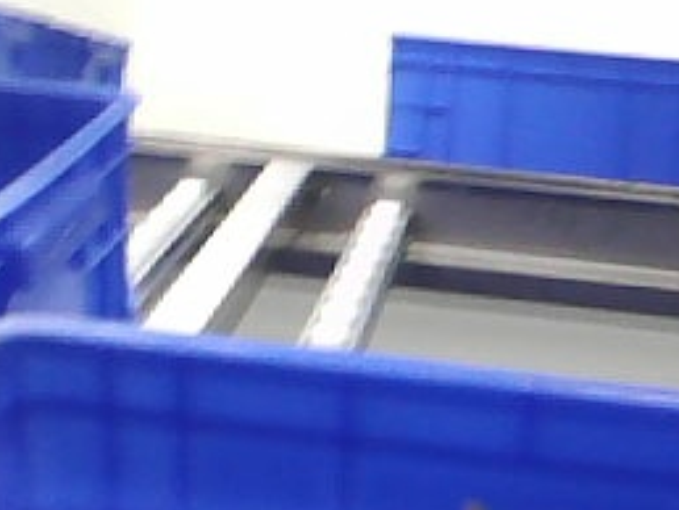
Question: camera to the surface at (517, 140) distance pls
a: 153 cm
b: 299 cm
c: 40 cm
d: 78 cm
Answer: a

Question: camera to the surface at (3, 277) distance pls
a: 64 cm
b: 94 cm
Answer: a

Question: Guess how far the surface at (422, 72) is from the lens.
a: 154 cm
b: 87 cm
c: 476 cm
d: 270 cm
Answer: a

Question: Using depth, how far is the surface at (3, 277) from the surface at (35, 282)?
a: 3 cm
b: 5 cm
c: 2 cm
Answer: a

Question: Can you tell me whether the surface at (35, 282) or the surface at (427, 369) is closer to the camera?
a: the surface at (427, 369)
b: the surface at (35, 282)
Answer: a

